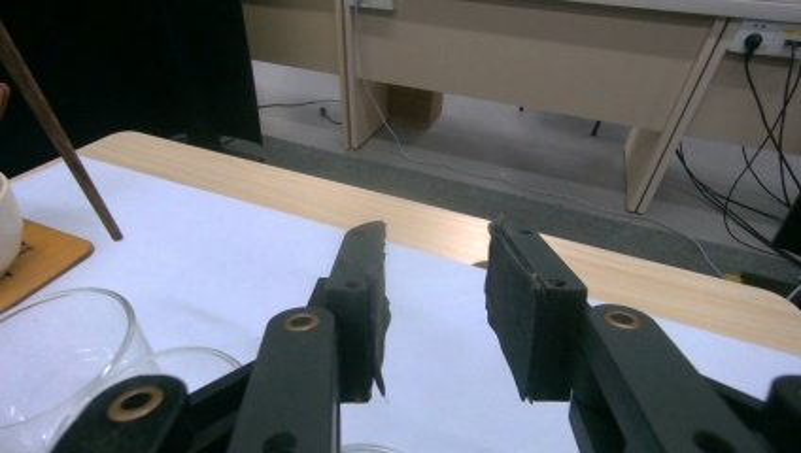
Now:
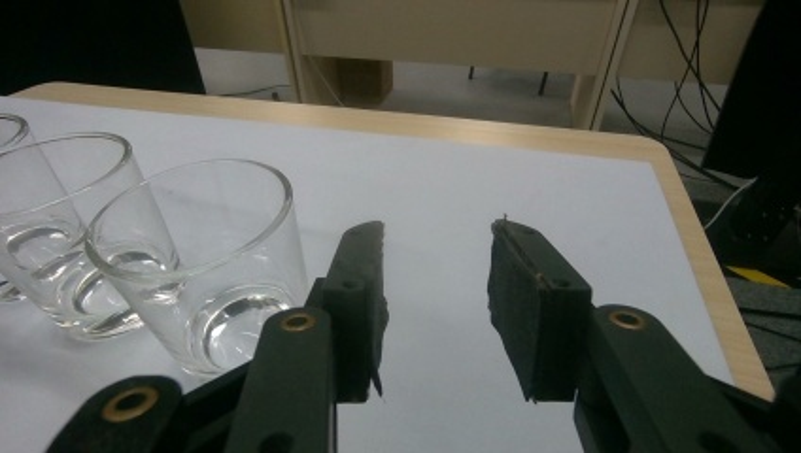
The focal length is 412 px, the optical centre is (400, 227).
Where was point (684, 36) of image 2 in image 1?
[767, 104]
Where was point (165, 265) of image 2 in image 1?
out of view
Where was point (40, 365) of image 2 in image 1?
out of view
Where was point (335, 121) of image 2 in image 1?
[418, 225]
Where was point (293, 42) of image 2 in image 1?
[350, 65]
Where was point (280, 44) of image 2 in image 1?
[336, 64]
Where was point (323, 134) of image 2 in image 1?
[414, 259]
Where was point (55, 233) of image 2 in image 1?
out of view
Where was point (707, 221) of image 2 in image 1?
hidden
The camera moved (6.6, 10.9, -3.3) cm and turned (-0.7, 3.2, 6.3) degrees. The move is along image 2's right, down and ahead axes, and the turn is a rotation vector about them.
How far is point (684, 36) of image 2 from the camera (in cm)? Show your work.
Same point in image 1: (767, 104)
Lens distortion: small
Without the rotation = (767, 104) rotated by (0.7, -3.2, -6.3) degrees = (714, 67)
Shift in y = 67 - 36 = 31 px
Pixels from centre = 67 - 227 = -160 px
Depth = (focal length × move down - pixels from centre × move ahead) / shift = (412 × 10.9 - (-160) × (-3.3)) / 31 = (4490.8 - 528) / 31 = 3962.8 / 31 = 127.8 cm
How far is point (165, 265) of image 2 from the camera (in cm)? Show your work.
Same point in image 1: out of view, so can't triangulate
Depth by eye ≈ 18.6 cm
